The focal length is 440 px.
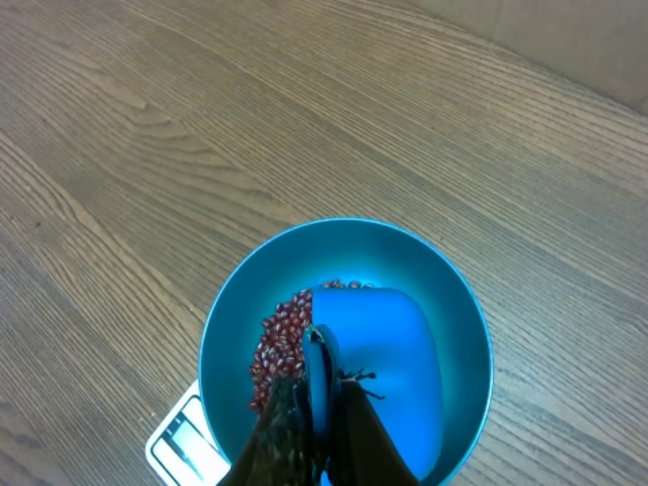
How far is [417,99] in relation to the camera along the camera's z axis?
41.5 centimetres

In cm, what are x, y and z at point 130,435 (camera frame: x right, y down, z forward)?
(-15.6, 15.5, 35.4)

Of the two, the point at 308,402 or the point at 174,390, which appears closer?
the point at 308,402

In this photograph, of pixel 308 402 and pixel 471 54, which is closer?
pixel 308 402

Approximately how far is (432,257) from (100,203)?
1.112 feet

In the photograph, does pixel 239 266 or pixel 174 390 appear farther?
pixel 174 390

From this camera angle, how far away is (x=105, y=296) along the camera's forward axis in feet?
1.311

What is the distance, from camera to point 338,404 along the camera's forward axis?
8.1cm

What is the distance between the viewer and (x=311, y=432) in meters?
0.071

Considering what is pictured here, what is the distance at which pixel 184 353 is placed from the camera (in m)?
0.370

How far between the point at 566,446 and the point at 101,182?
1.523 feet

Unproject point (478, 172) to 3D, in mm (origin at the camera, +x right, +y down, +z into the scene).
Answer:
(135, -62, 380)

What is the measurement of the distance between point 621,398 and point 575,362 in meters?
0.037

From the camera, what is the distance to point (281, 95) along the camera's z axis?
1.455ft

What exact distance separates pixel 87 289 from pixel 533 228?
39.7 cm

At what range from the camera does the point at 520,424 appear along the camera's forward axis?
310 mm

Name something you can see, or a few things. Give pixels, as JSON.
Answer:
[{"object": "scoop", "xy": [377, 357]}]

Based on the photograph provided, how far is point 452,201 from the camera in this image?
1.229ft
